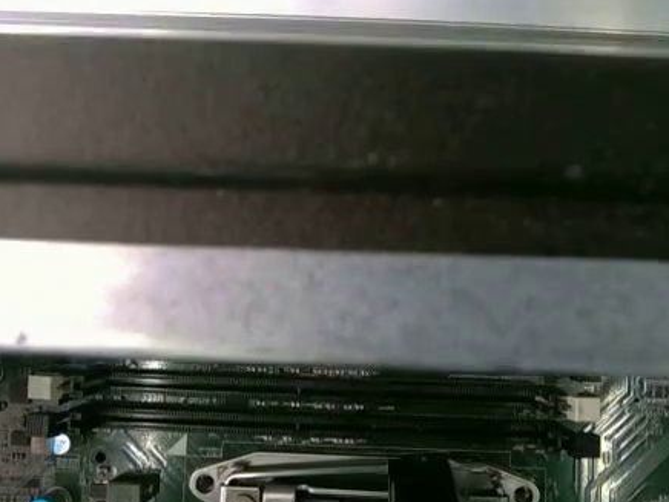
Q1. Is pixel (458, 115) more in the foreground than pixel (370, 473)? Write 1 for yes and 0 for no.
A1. 1

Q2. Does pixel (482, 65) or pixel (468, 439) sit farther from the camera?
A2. pixel (468, 439)

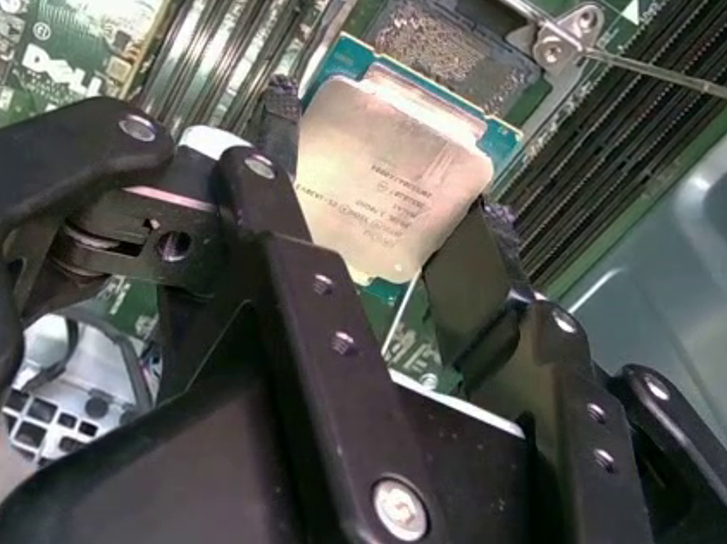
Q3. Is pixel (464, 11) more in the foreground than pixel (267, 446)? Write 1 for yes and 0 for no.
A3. 0

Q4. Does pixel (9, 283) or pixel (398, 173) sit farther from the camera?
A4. pixel (398, 173)

